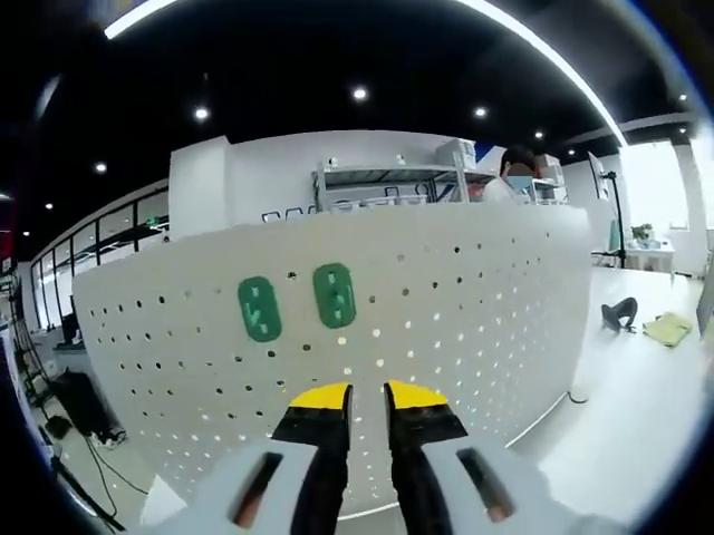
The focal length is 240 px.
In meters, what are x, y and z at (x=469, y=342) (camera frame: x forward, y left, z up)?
(0.196, -0.098, -0.064)

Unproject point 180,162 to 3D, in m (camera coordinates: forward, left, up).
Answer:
(1.790, 2.001, 1.218)

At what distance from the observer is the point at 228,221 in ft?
6.84

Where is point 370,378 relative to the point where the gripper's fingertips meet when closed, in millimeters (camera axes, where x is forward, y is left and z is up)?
(48, -9, -32)

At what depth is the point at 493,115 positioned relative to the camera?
8.242ft

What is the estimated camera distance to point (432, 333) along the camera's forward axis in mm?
183

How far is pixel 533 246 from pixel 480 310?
107 millimetres

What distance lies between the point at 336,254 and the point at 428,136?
341.0 cm

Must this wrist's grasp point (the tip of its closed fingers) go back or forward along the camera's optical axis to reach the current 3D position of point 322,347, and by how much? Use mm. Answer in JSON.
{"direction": "forward", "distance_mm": 35}

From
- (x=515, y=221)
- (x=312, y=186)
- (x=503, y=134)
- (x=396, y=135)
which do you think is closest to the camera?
(x=515, y=221)

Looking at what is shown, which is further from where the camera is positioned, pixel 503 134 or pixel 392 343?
pixel 503 134

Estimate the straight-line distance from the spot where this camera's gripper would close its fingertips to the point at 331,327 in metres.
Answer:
0.04

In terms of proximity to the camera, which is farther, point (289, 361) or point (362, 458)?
point (362, 458)

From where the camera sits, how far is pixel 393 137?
268.7 centimetres

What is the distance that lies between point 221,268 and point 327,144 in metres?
2.81

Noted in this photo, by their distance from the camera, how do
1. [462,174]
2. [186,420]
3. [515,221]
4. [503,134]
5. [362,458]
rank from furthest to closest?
[503,134]
[462,174]
[515,221]
[362,458]
[186,420]

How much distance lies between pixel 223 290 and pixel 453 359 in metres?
0.20

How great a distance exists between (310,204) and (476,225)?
249.0 centimetres

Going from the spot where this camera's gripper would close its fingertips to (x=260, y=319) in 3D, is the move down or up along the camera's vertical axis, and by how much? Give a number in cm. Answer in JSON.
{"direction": "up", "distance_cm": 2.0}

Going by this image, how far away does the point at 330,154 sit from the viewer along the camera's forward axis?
8.183 ft

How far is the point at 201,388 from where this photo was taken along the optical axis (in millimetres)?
136

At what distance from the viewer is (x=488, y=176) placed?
250.1 cm

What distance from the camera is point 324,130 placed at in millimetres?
2502

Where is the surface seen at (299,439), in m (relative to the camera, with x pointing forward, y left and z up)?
(0.061, 0.020, -0.054)

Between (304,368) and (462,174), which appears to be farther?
(462,174)

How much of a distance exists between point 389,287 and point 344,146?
282.3 centimetres

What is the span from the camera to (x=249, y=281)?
142 millimetres
